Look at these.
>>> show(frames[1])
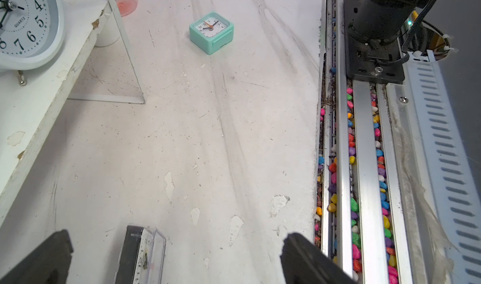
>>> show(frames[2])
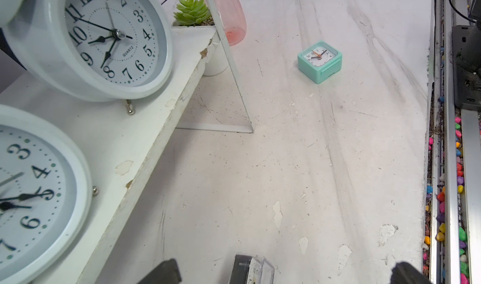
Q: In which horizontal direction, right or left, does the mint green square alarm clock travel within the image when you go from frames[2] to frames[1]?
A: left
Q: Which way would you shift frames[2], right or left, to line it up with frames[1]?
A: left
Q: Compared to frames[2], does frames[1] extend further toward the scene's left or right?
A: right
